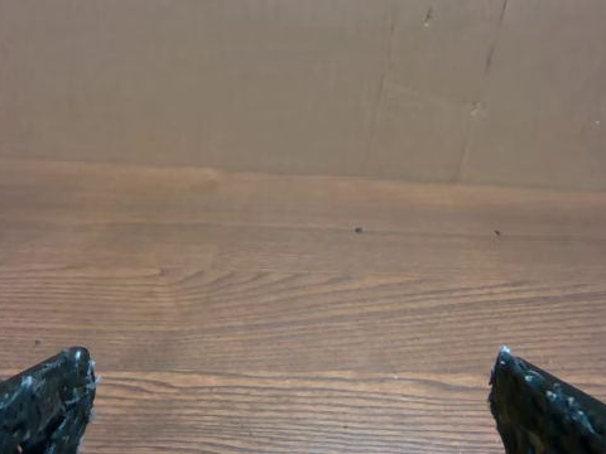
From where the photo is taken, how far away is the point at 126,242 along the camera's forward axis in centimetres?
42.4

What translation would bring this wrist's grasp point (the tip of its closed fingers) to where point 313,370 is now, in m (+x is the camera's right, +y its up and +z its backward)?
(0.010, -0.073, -0.210)

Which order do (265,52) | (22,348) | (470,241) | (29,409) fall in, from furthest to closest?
(265,52), (470,241), (22,348), (29,409)

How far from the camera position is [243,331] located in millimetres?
333

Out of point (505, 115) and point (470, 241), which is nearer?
point (470, 241)

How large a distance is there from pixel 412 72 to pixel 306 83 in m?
0.148

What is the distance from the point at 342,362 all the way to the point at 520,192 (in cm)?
47.4

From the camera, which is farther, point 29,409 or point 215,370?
point 215,370

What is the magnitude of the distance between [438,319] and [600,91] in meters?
0.482

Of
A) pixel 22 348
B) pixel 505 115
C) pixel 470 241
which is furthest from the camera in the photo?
pixel 505 115

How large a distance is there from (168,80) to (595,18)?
0.582 m

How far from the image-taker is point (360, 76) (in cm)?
56.7

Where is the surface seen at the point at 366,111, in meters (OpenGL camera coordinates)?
(0.091, 0.166, -0.591)

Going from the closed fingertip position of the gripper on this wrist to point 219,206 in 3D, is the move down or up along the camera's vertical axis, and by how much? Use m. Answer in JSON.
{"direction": "up", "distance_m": 0.060}

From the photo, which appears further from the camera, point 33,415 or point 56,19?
point 56,19

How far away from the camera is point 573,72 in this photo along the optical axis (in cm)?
58.3

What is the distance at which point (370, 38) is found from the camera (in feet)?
1.786

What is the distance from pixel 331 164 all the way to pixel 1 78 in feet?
1.521

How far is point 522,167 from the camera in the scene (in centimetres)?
64.9

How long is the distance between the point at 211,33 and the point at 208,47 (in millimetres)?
17

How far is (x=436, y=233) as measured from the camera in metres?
0.499

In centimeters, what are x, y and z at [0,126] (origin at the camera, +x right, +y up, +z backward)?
(-42.4, 14.1, -56.6)

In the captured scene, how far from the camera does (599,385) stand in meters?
0.318

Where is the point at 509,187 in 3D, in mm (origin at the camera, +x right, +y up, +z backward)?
(326, 63, -649)

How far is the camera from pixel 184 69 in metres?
0.548

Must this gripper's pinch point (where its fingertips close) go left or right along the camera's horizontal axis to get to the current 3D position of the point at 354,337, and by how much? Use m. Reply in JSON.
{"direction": "right", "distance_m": 0.044}

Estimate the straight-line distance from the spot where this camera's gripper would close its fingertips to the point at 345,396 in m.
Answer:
0.213
